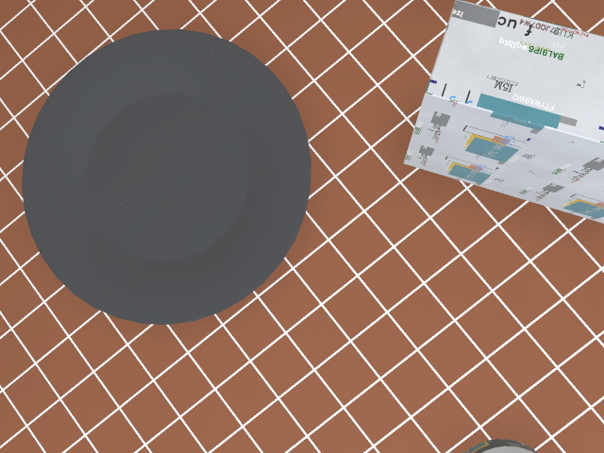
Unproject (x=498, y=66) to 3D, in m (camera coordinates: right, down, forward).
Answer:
(0.109, -0.089, 0.377)

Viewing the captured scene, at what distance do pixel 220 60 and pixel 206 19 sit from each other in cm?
5.0

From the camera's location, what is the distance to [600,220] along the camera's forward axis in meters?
0.562

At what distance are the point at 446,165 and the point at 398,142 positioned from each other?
64mm

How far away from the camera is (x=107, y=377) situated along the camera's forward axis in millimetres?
598

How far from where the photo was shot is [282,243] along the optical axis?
1.900 ft

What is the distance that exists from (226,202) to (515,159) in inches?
10.06

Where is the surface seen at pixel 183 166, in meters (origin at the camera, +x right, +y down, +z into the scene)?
(-0.108, -0.055, 0.605)

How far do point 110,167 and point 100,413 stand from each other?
0.224 m

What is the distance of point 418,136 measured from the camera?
47.9 centimetres

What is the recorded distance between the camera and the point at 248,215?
23.35 inches

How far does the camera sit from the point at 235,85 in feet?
1.970

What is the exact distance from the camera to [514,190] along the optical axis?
553 mm

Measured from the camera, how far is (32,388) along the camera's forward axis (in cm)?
60.3

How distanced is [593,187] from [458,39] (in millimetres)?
159

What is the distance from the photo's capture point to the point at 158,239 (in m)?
0.601

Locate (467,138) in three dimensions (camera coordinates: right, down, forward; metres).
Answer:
(0.108, -0.058, 0.444)
